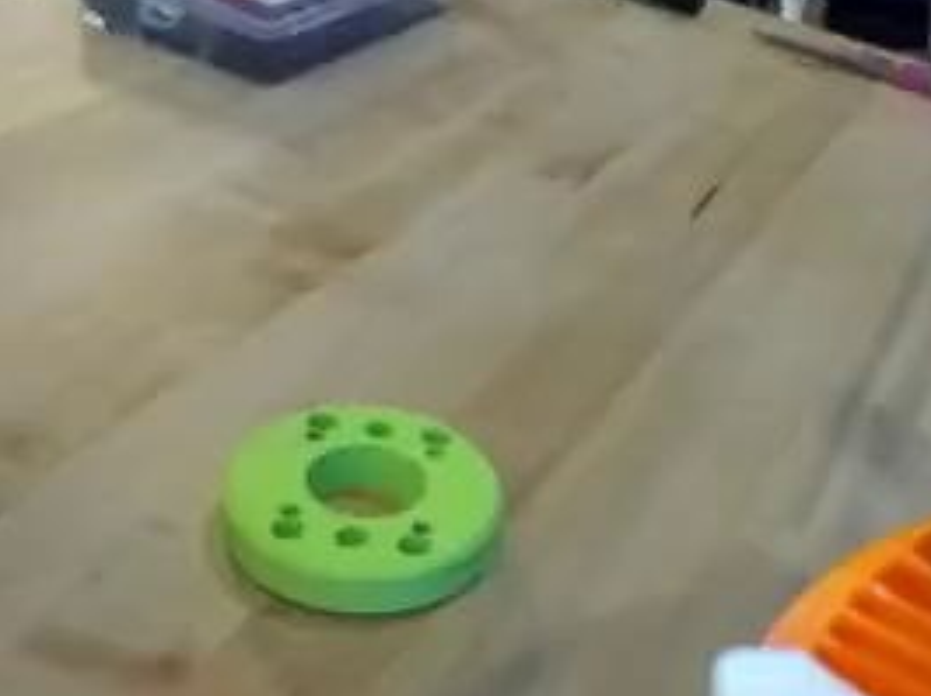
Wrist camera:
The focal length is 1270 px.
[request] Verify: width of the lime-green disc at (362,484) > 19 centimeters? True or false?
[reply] false
